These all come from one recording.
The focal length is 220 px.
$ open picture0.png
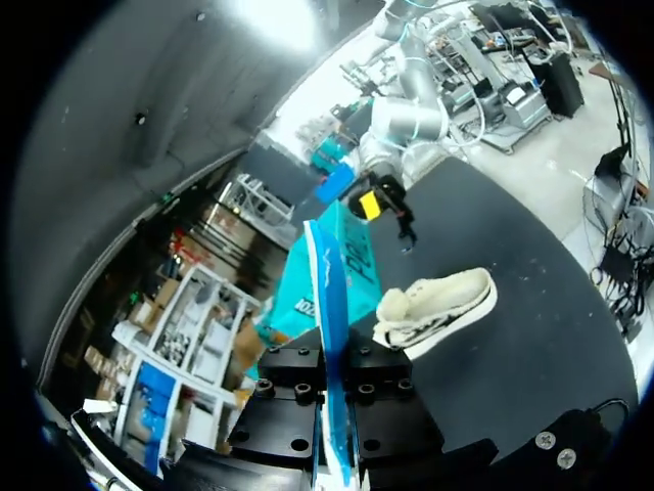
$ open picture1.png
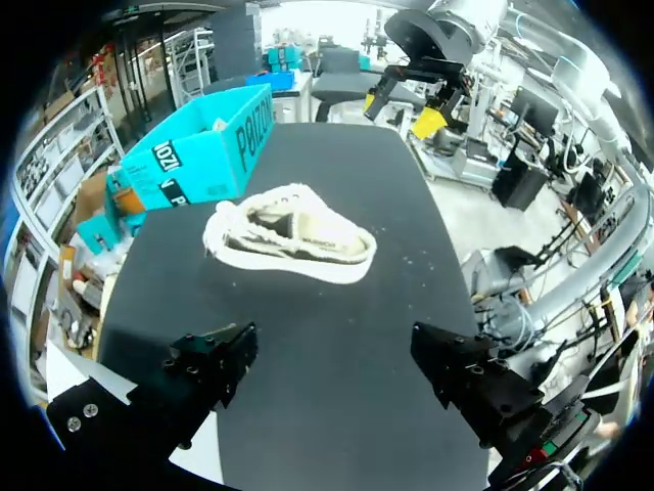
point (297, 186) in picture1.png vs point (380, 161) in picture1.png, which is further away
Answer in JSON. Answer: {"result": "point (380, 161) in picture1.png"}
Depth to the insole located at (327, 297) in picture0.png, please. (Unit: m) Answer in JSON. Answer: {"result_m": 0.088}
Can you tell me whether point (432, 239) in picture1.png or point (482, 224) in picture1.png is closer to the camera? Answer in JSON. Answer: {"result": "point (432, 239) in picture1.png"}
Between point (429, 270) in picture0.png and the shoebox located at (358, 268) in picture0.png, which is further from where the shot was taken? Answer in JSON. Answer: {"result": "shoebox located at (358, 268) in picture0.png"}
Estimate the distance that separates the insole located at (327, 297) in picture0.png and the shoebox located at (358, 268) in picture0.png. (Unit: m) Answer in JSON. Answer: {"result_m": 0.459}
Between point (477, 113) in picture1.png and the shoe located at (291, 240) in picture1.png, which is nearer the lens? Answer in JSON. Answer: {"result": "shoe located at (291, 240) in picture1.png"}
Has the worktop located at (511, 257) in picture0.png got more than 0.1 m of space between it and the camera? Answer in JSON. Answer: {"result": true}
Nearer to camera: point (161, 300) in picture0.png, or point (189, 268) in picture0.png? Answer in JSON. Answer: {"result": "point (161, 300) in picture0.png"}
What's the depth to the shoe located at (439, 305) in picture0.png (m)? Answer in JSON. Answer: {"result_m": 0.362}
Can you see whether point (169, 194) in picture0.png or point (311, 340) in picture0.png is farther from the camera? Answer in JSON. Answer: {"result": "point (169, 194) in picture0.png"}
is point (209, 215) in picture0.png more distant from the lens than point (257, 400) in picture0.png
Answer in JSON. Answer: {"result": true}
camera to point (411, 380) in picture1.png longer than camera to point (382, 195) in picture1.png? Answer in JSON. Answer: {"result": false}
